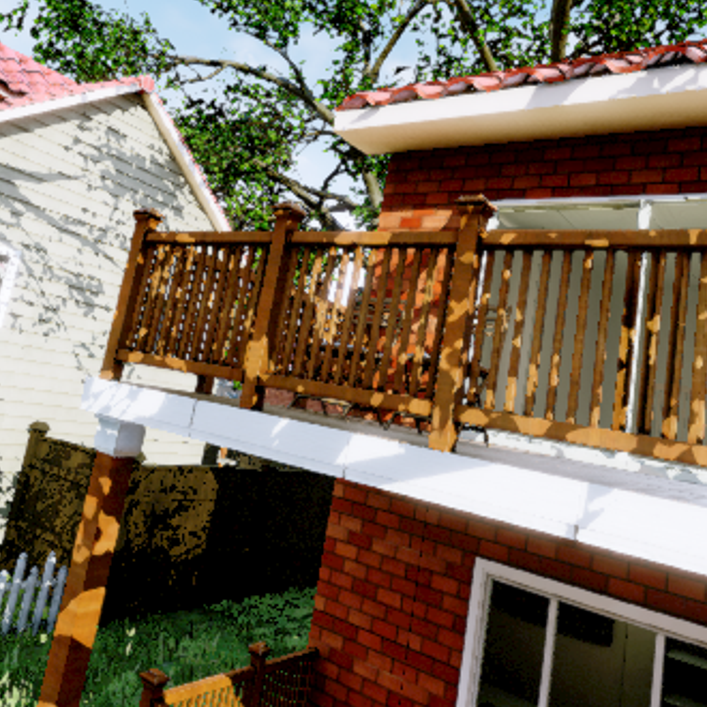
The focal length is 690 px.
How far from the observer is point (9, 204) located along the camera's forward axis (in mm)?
11678

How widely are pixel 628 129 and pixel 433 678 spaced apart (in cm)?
473

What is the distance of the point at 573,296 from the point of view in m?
10.2

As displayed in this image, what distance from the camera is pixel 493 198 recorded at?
6.20m

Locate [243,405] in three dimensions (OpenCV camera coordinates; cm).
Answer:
(-57, 24, 355)

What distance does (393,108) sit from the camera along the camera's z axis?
20.4 ft

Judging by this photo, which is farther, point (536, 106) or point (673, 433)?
point (536, 106)

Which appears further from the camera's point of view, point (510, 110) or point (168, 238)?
point (510, 110)

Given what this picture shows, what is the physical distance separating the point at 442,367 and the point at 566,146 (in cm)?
378

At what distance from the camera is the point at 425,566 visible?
609 cm

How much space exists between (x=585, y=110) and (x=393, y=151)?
83.4 inches

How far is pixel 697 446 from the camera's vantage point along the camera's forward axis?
240 centimetres

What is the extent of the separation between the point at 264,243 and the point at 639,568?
142 inches

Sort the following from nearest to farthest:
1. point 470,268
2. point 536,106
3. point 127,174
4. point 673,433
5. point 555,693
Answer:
1. point 673,433
2. point 470,268
3. point 536,106
4. point 555,693
5. point 127,174

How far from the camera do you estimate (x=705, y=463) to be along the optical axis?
7.82 ft

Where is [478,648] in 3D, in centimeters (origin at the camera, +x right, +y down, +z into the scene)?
(97, 225, 576)

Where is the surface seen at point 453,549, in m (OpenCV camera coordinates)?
(0.81, 1.57, 5.97)

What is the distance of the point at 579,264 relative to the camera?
10305 mm

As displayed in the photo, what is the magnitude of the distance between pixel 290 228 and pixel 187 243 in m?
0.79

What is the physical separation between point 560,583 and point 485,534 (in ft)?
2.19

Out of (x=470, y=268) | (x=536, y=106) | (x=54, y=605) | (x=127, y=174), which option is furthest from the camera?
(x=127, y=174)

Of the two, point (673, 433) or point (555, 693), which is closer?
point (673, 433)

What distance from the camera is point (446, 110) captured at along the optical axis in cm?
588
